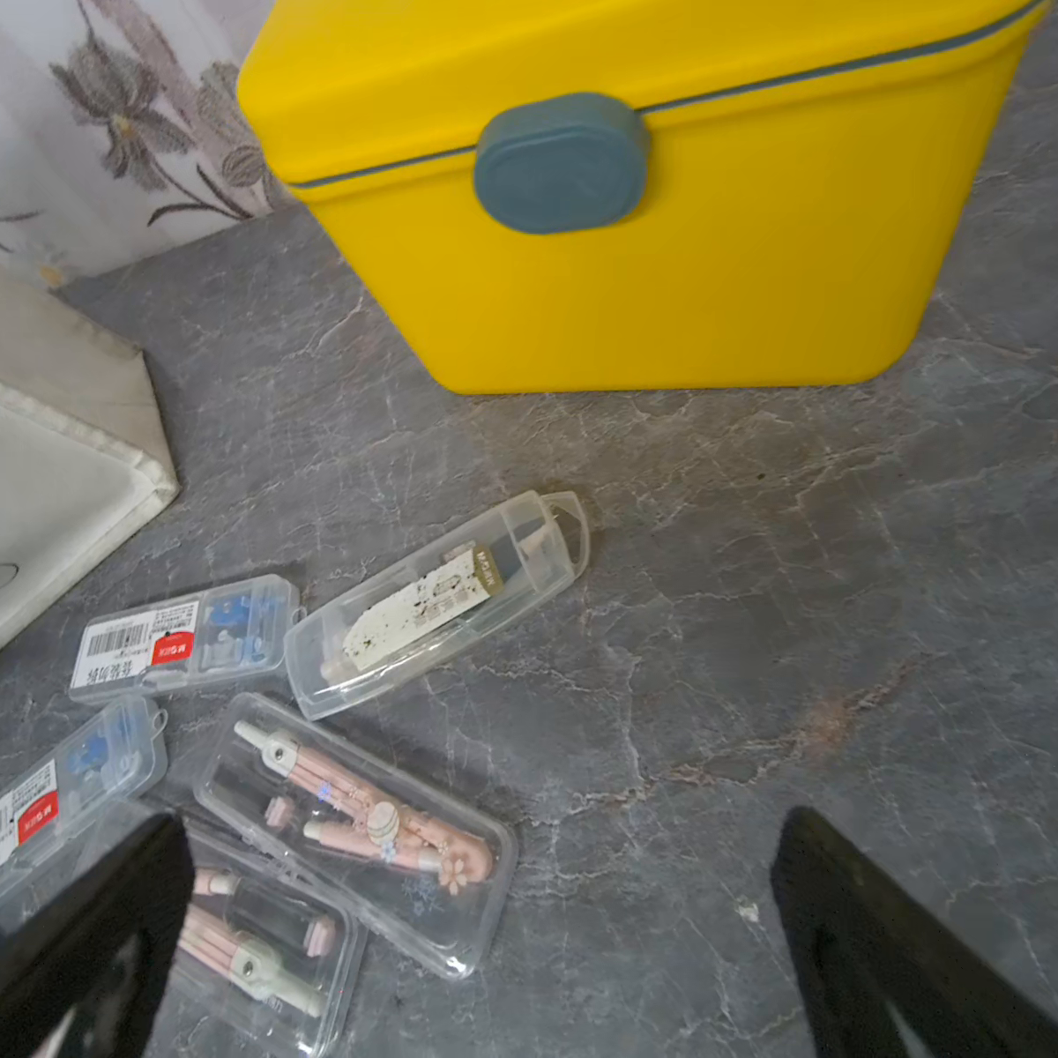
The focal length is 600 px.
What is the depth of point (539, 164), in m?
0.157
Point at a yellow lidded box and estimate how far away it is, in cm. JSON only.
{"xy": [619, 257], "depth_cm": 19.1}
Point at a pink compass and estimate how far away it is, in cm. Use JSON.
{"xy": [357, 830], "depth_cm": 22.6}
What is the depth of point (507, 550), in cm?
24.0
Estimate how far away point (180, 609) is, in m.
0.297
